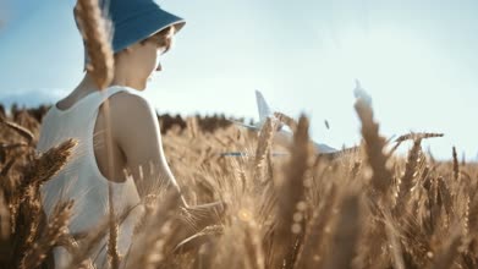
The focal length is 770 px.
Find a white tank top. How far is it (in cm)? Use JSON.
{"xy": [86, 169], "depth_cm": 196.8}
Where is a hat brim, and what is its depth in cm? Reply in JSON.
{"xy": [142, 28], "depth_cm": 206.7}
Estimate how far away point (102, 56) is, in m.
1.369
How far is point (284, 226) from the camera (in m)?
1.163
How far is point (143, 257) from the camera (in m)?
1.155
